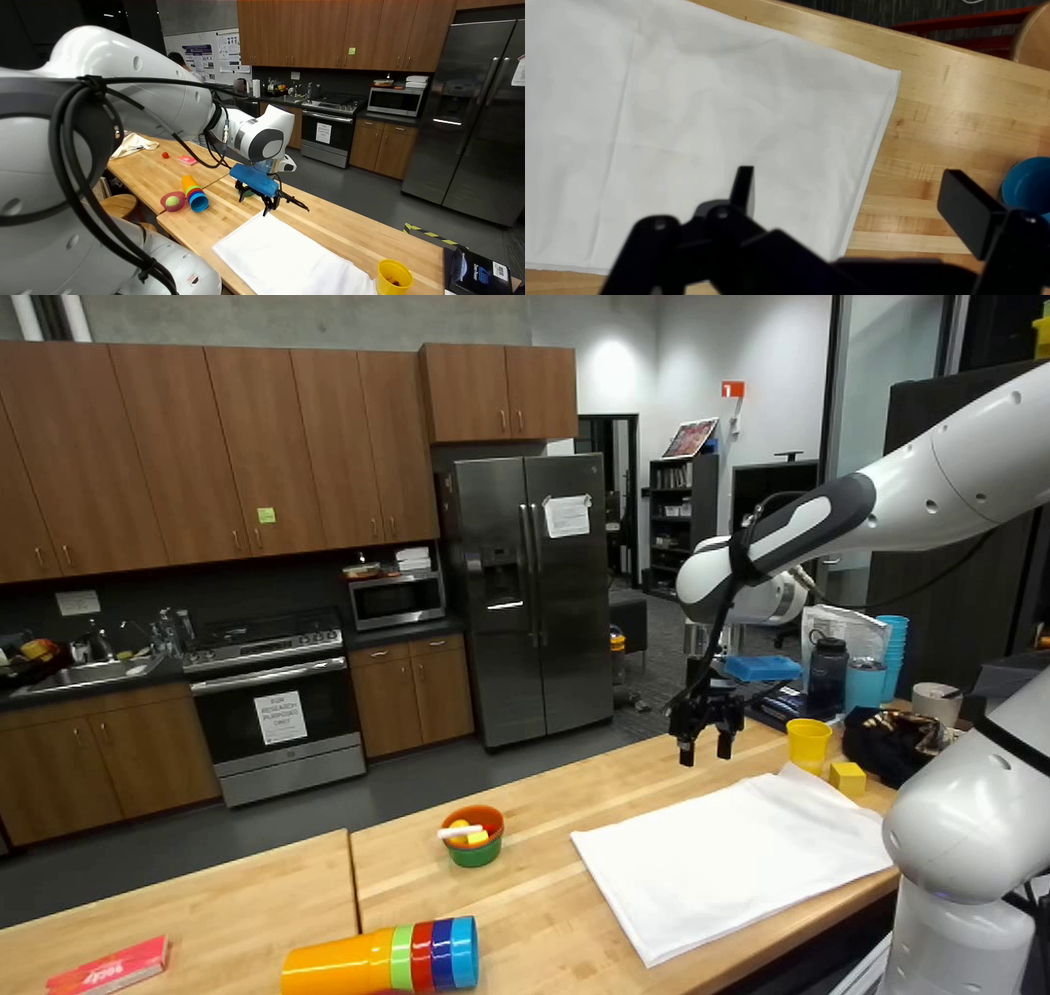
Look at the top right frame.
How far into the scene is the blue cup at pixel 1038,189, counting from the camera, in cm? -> 52.8 centimetres from the camera.
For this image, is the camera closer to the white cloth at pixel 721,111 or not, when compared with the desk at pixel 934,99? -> Yes.
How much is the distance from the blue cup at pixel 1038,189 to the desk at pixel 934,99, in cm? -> Close to 24.5 centimetres.
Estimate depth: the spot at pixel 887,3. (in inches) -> The depth is 57.7 inches.
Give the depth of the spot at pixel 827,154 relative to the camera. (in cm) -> About 41.1 centimetres from the camera.
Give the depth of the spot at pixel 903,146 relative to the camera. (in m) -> 0.453 metres.
